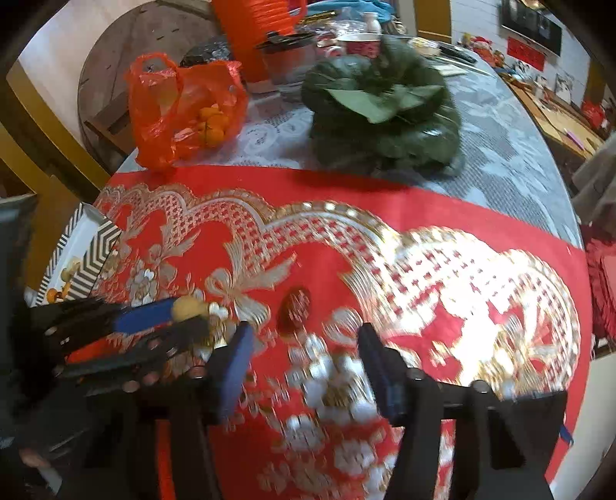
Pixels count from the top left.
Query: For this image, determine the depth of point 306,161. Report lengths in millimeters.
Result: approximately 231 mm
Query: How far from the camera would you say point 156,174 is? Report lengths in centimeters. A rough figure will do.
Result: approximately 30 cm
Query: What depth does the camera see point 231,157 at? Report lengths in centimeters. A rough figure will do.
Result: approximately 27 cm
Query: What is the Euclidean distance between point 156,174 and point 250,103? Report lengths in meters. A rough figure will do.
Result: approximately 0.21 m
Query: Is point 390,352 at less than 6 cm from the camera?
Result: no
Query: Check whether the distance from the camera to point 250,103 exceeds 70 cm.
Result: no
